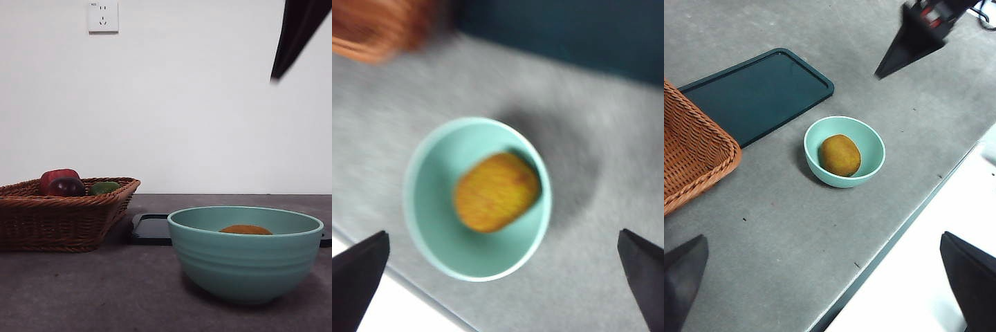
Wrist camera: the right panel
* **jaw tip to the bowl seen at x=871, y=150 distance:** 376 millimeters.
